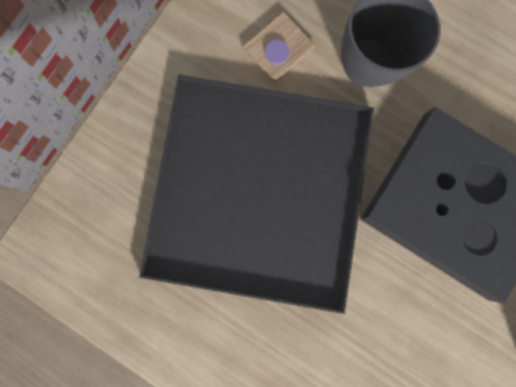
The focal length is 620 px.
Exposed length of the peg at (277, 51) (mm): 6
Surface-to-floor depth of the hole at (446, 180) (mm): 18
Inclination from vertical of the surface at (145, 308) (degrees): 90
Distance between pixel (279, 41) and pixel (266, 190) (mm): 163
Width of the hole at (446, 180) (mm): 20
